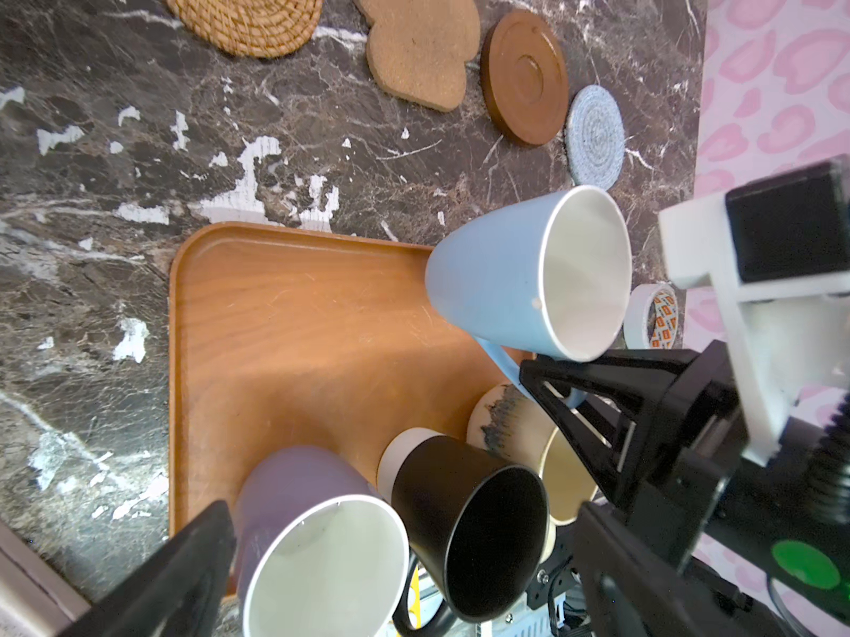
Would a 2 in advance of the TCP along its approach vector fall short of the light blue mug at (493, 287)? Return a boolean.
true
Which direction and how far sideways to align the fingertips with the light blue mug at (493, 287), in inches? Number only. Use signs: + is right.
2.0
